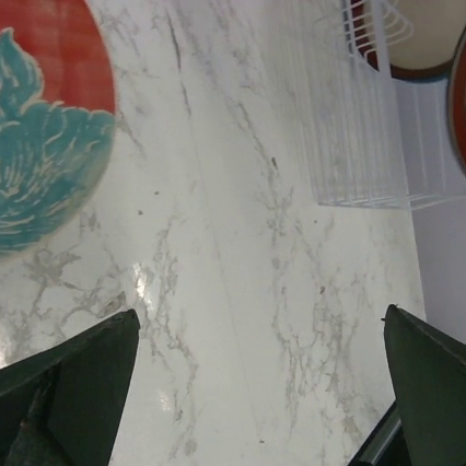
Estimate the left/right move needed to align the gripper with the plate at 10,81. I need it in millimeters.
140 mm to the left.

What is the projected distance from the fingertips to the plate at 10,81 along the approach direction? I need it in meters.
Around 0.150 m.

